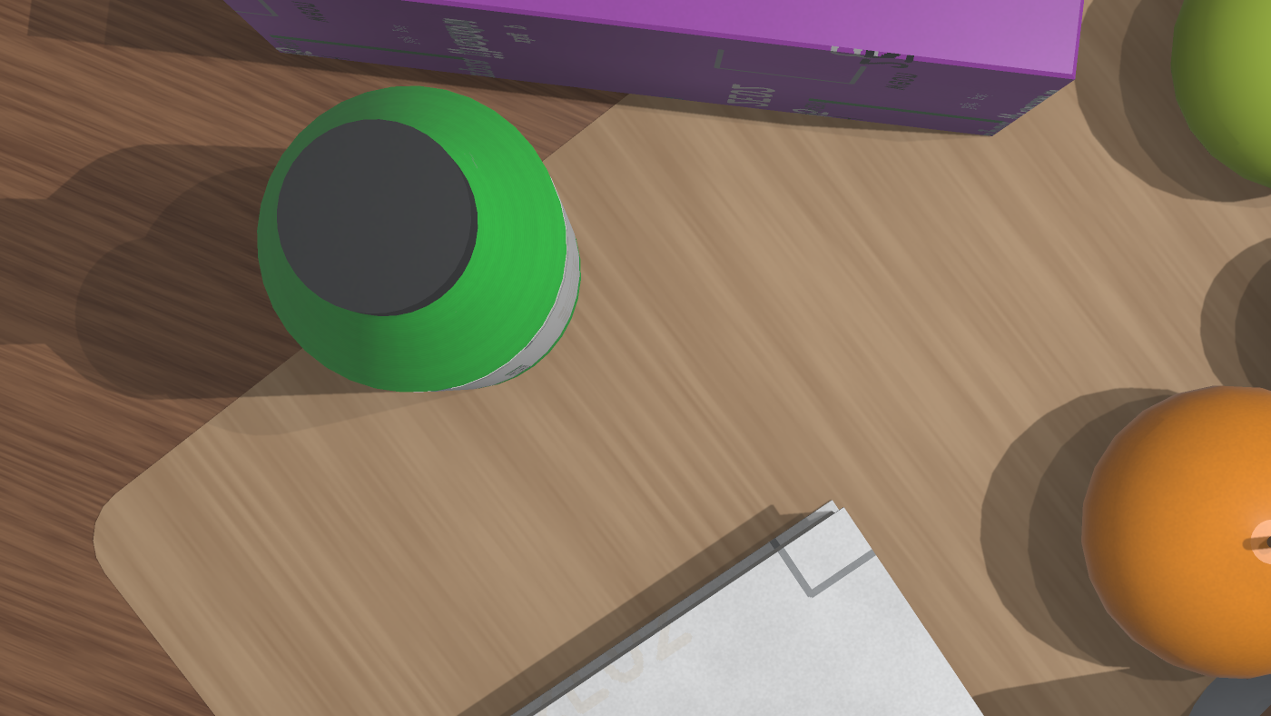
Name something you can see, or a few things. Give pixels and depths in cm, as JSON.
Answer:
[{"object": "bottle", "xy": [418, 243], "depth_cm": 30.7}]

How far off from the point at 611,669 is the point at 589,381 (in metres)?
0.069

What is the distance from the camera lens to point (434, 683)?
1.535ft

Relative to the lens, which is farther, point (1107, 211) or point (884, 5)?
point (1107, 211)

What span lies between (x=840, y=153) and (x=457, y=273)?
178 millimetres

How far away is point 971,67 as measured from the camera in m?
0.380

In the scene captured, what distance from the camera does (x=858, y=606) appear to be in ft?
1.446

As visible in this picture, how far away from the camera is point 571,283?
41.3 cm

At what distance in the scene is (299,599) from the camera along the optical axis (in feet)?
1.535

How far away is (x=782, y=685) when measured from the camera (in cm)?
44.0

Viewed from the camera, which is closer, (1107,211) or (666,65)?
(666,65)

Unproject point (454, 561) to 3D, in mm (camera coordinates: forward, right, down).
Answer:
(468, -43, 48)

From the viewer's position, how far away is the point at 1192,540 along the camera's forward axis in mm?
412

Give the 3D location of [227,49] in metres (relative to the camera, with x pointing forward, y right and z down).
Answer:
(0.470, -0.096, -0.073)

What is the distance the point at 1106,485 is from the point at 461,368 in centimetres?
15.7

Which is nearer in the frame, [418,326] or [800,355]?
[418,326]

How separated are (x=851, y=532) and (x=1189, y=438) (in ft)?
0.247

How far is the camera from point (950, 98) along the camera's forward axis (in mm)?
420
